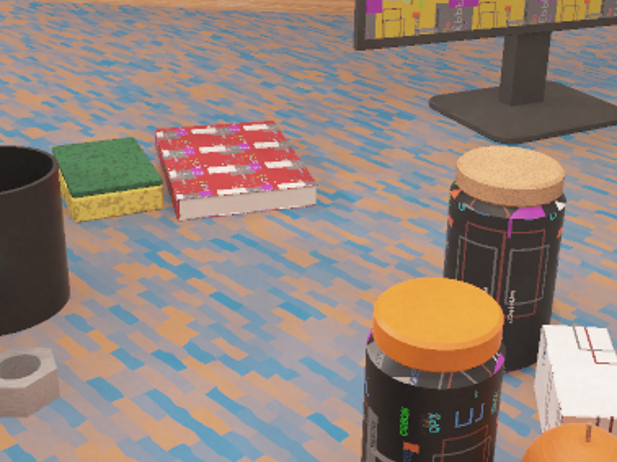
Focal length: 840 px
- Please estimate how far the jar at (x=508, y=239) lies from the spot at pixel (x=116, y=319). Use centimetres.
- Approximately 28.0 cm
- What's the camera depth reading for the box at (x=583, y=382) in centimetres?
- Approximately 46.2 cm
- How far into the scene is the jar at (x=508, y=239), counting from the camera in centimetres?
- Approximately 50.1 cm
